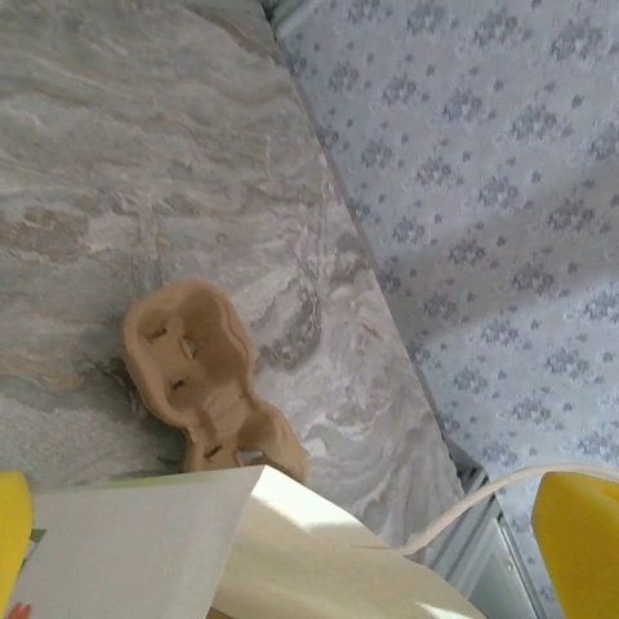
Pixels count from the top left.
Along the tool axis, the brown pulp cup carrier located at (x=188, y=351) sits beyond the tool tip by 305 millimeters.
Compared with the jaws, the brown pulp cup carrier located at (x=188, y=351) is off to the left.
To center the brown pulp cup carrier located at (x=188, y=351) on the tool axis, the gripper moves 78 millimeters to the left and 146 millimeters down.
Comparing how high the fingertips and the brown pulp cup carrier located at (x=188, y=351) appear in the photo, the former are lower.
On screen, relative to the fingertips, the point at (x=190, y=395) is higher.
